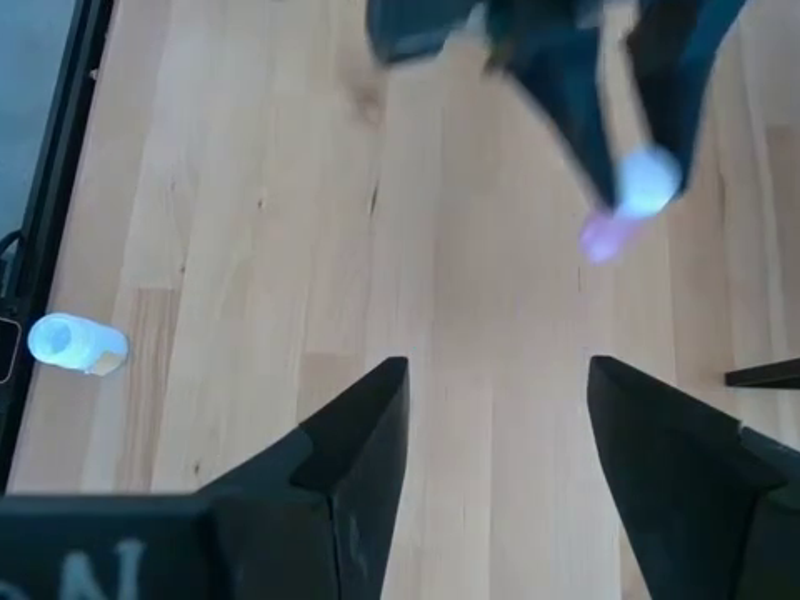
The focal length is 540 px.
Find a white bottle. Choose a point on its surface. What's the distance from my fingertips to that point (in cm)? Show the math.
Where the fingertips would meet: pixel (495, 386), depth ≈ 10.9 cm
White bottle: pixel (79, 344), depth ≈ 33.7 cm
Forward = object depth - fingertip depth = 33.7 - 10.9 = 22.8 cm
Right of the fingertips ≈ -24.1 cm
Down from the fingertips ≈ 1.3 cm
Total distance = √(forward² + right² + down²) = √(22.8² + (-24.1)² + 1.3²) = 33.2 cm
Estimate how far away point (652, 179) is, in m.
0.219
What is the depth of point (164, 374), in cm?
38.9
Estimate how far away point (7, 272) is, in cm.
39.1
